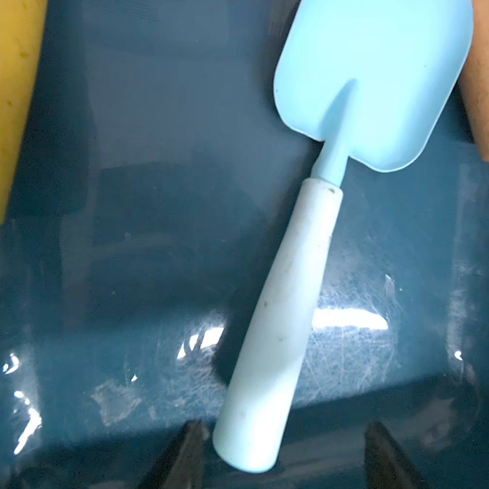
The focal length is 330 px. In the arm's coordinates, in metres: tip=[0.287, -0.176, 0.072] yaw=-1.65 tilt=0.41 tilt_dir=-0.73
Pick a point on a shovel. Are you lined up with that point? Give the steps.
Shovel: at (379, 41)
Where the gripper would land: (270, 361)
Offset right in the picture ~ 0.047 m
Offset up in the picture ~ 0.112 m
Picture right, in the arm's axes = (cos(yaw), sin(yaw)) = (cos(-1.65), sin(-1.65)) = (-0.079, -0.997)
Picture up, in the arm's axes = (-sin(yaw), cos(yaw)) = (0.997, -0.079)
Move = offset right * picture right + offset up * picture up = 0.047 * (-0.079, -0.997) + 0.112 * (0.997, -0.079) = (0.108, -0.056) m
Goal = tip + move = (0.287, -0.176) + (0.108, -0.056) = (0.395, -0.232) m
Distance to move = sqrt(0.108**2 + (-0.056)**2) = 0.122 m
Lined up (within 0.02 m)? 0.122 >= 0.02, so no
